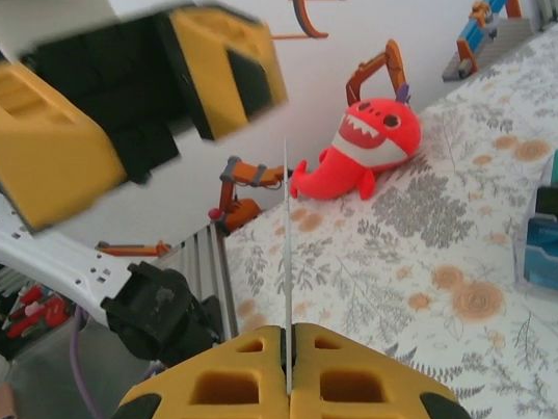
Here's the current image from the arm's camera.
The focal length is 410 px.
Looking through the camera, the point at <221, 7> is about 17.8 cm away.
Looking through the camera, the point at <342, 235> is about 56.2 cm away.
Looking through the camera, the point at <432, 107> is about 67.9 cm away.
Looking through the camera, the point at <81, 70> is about 17.0 cm away.
